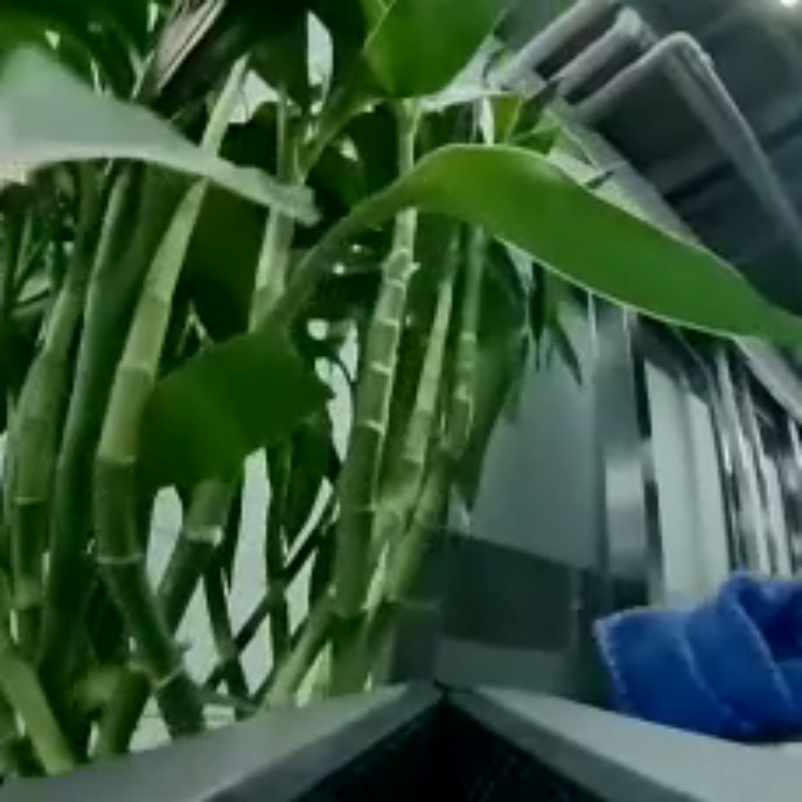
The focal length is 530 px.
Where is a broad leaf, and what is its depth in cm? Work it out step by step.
Pixel: (232, 401)
Edges: (184, 365), (248, 457)
Apparent size = √((248 - 184)² + (457 - 365)²) = 112 px
True size ≈ 3.9 cm
Depth = focal length · true size / apparent size = 530 · 3.9 / 112 = 18.5 cm
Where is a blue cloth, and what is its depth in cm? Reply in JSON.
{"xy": [761, 663], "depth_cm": 12.3}
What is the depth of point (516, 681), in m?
0.95
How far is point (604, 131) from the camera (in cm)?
210.4
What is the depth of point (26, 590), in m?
0.20
